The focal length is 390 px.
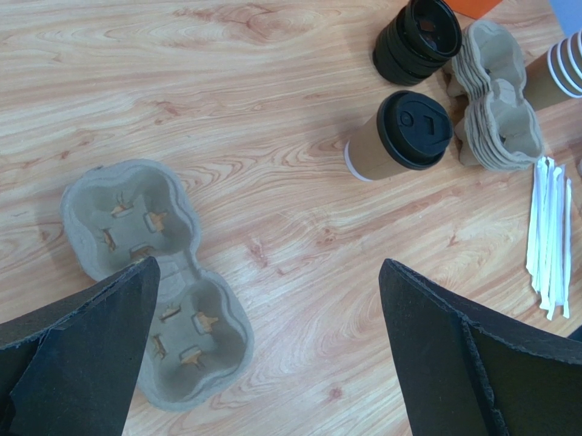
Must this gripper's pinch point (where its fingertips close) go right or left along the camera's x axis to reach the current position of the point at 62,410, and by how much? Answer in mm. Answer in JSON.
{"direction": "left", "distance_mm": 40}

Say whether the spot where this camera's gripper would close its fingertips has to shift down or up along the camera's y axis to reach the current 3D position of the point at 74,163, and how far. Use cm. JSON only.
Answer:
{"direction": "up", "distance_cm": 7.2}

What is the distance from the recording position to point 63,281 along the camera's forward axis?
334 millimetres

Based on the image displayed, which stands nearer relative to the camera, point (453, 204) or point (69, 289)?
point (69, 289)

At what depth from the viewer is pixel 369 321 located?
0.459 metres

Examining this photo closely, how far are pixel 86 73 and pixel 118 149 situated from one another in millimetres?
85

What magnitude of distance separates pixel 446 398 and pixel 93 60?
16.88 inches

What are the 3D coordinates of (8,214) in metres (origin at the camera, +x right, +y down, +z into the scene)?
(-0.245, -0.003, 0.326)

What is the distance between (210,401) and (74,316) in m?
0.316

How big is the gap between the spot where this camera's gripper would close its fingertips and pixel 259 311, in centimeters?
26.8

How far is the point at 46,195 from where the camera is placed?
0.343 metres

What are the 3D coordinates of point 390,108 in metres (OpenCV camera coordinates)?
(0.103, -0.114, 0.416)

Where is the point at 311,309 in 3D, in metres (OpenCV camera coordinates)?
(0.022, 0.100, 0.431)

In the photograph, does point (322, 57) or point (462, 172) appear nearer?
point (322, 57)

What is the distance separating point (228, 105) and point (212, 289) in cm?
21.4

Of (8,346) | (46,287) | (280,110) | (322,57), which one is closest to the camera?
(8,346)

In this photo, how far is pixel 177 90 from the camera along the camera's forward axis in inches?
16.56

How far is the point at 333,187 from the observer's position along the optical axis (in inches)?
18.93

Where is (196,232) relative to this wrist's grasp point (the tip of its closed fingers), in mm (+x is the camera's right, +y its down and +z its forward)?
(-76, -8, 201)

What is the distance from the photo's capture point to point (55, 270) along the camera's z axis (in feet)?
1.091

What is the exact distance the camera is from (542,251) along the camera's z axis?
2.013ft

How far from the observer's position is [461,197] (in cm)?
57.3

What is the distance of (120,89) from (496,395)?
417 millimetres

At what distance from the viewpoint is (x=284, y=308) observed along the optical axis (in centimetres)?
41.7

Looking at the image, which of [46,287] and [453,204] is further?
[453,204]

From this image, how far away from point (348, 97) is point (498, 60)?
9.81 inches

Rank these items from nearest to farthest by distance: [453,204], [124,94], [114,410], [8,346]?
[8,346], [114,410], [124,94], [453,204]
